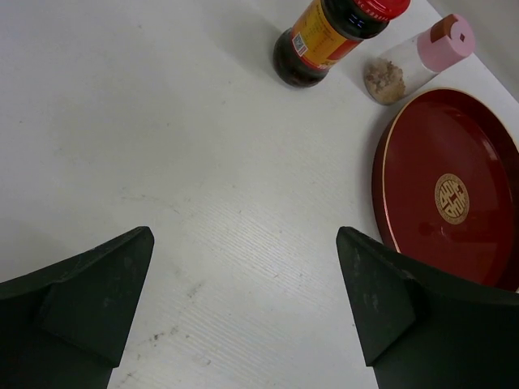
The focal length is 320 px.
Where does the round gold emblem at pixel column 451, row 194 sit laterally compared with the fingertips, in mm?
I'd say 278 millimetres to the right.
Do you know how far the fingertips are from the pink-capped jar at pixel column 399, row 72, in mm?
It's 321 millimetres.
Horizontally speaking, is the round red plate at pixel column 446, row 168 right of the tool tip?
yes
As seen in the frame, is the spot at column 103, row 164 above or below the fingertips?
In the frame, the spot at column 103, row 164 is above the fingertips.
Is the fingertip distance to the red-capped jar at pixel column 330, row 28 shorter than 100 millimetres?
no
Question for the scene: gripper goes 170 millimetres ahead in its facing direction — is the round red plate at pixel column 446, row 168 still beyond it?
yes
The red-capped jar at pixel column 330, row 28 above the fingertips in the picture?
Yes.
